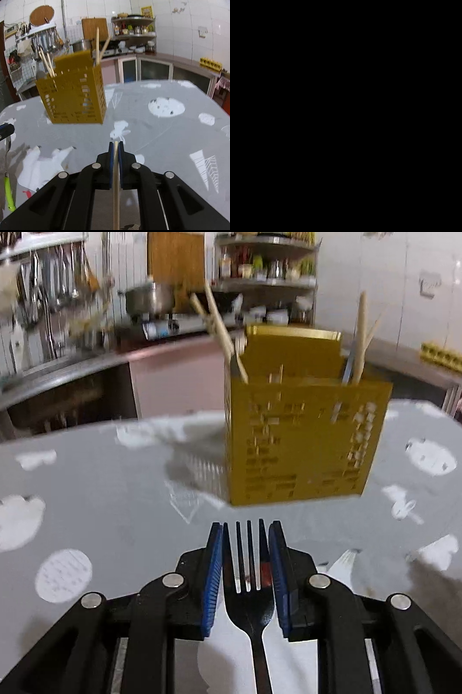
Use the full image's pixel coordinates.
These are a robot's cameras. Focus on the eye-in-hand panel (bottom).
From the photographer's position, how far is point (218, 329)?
237mm

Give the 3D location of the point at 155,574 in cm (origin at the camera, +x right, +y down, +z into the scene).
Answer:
(-6.3, 9.2, 20.3)

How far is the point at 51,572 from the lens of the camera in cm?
19.1

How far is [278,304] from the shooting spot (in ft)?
5.992

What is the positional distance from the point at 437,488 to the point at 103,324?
157.8 cm

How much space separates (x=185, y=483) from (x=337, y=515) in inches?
6.55

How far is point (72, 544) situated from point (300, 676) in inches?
8.91

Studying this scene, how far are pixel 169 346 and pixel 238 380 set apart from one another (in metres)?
0.936

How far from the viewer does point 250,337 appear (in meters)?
0.246

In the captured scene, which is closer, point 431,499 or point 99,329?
point 431,499

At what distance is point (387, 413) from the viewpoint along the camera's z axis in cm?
44.5

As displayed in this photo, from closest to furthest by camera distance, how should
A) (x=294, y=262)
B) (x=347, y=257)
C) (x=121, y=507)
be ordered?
(x=121, y=507) → (x=347, y=257) → (x=294, y=262)

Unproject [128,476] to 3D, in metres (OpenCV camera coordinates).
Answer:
(-0.122, 0.015, 0.304)

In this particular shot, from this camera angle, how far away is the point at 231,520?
25.4cm

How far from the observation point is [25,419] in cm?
77.4

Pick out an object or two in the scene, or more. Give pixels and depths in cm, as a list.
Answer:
- steel fork (250, 579): 11.0 cm
- yellow perforated utensil holder (306, 445): 23.8 cm

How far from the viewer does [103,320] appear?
1.211 metres

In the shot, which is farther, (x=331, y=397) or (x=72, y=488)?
(x=72, y=488)
